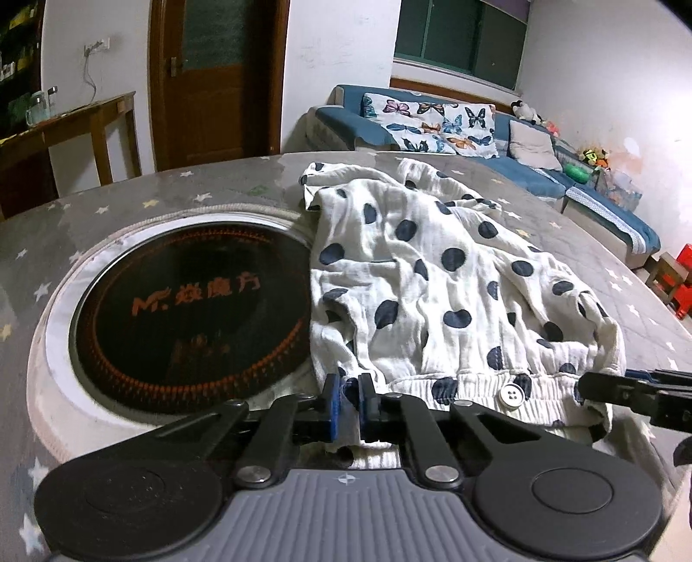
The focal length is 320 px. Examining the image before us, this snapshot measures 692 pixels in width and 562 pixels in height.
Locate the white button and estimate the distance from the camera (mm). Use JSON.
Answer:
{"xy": [513, 394], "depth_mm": 163}

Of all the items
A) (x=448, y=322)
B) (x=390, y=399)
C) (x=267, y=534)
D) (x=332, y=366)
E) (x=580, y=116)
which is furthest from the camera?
(x=580, y=116)

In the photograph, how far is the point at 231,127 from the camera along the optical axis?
195.5 cm

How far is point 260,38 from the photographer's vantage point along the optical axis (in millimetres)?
1575

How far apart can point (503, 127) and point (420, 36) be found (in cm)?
120.8

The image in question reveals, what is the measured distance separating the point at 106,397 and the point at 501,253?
12.82 inches

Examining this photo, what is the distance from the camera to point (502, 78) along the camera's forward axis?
2.648 m

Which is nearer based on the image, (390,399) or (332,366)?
(390,399)

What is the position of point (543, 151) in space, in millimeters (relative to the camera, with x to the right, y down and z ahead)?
(1769, -1383, 2279)

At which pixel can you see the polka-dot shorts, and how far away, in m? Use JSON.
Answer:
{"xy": [433, 277], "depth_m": 0.221}

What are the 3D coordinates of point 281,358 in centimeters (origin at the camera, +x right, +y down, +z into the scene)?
(-4.4, 3.6, 20.5)

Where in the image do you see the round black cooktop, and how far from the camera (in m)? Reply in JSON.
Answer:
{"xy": [186, 311], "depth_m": 0.226}

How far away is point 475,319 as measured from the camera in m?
0.206

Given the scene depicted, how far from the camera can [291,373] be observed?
196mm

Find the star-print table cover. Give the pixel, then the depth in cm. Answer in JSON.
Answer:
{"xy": [584, 242], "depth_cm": 40.9}

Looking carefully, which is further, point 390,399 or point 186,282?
point 186,282

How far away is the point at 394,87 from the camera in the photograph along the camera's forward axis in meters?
2.231

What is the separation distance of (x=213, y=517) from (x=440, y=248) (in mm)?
234

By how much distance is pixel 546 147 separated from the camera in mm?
2281

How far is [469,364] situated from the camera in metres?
0.178

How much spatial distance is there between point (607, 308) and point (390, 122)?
1964mm
